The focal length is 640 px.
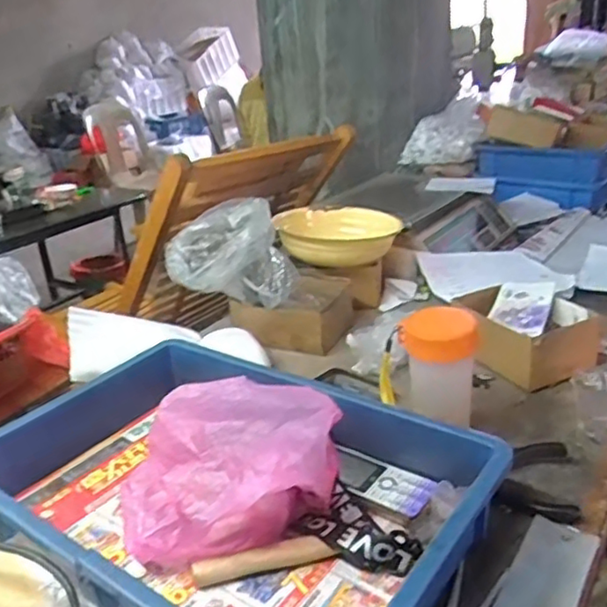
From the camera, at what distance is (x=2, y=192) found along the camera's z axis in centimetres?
208.3

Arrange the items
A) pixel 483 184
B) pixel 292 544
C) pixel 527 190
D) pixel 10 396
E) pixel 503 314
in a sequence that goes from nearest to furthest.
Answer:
pixel 292 544 → pixel 503 314 → pixel 10 396 → pixel 483 184 → pixel 527 190

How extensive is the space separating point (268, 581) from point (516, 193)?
113.0 cm

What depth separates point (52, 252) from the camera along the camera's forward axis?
265.1 cm

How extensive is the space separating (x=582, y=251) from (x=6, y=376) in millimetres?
980

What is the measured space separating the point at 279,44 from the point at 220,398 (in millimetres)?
1177

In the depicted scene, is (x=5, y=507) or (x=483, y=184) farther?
(x=483, y=184)

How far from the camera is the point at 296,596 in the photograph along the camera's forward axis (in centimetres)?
50.0

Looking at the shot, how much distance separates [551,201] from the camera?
1.39 metres

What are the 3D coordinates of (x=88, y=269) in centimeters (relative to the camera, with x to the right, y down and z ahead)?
(-91.3, -14.4, 270.4)

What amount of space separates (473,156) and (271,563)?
3.829 feet

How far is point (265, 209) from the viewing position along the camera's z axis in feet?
2.92

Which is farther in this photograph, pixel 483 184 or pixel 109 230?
pixel 109 230

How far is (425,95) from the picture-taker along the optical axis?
148.4cm

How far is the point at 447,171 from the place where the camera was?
1500 millimetres

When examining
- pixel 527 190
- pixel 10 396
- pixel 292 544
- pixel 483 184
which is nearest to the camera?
pixel 292 544

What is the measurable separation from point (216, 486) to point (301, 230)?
58.2 cm

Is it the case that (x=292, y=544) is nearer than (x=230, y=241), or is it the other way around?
(x=292, y=544)

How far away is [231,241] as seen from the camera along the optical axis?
2.779 ft

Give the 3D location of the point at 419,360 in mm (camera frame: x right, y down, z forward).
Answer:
(117, 57, 644)

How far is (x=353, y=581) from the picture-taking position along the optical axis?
50.8cm

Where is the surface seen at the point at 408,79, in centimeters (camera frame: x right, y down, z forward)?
(24.2, -51.5, 146.5)

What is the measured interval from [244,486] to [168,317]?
0.85 m
